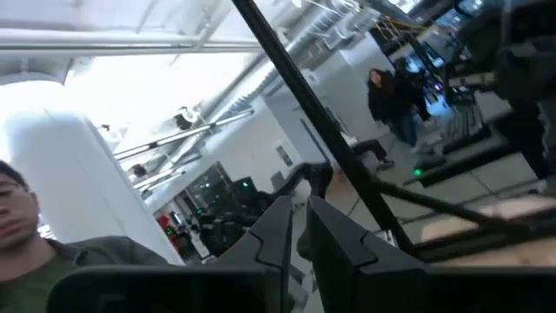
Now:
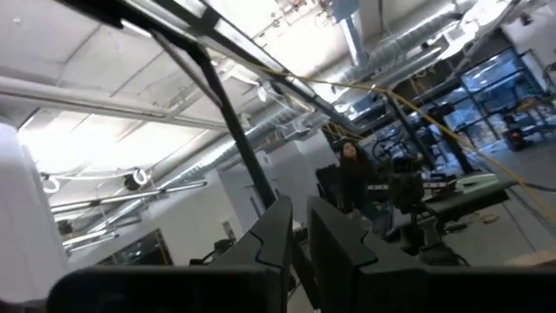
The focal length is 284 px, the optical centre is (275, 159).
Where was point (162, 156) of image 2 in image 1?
[204, 90]
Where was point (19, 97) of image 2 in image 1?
[49, 50]
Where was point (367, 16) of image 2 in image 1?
out of view
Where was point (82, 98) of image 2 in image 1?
[108, 40]
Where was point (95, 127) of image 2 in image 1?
[131, 68]
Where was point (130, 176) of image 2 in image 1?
[180, 115]
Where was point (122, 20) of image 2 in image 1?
out of view
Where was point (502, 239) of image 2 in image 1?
out of view
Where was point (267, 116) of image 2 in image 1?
[305, 25]
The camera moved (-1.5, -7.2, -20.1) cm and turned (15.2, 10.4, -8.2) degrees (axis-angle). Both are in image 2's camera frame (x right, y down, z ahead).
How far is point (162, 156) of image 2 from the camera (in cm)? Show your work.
Match in image 1: (204, 90)
Lens distortion: small
Without the rotation = (204, 90) rotated by (-15.2, -10.4, 8.2) degrees = (155, 151)
Shift in x = 155 − 162 = -7 px, too small to triangulate
Estimated depth ≈ 490.3 cm
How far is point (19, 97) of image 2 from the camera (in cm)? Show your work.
Match in image 1: (49, 50)
Lens distortion: small
Without the rotation = (49, 50) rotated by (-15.2, -10.4, 8.2) degrees = (-9, 82)
Shift in x = -9 − 19 = -28 px
Pixels from centre = -9 − 275 = -284 px
Depth = (focal length × move right − pixels from centre × move ahead) / shift = (284 × (-1.5) − (-284) × (-20.1)) / (-28) = (-426 − 5708.4) / (-28) = -6134.4 / (-28) = 219.1 cm
